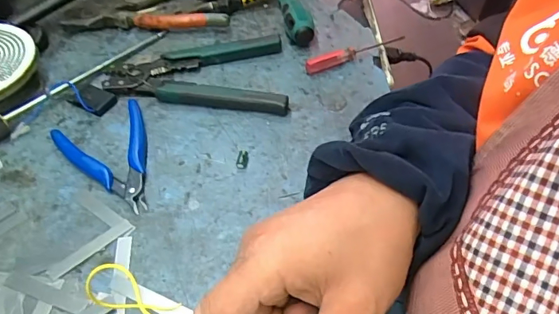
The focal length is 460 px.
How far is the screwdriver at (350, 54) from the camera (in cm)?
49.3
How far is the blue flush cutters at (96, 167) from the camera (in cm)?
40.1
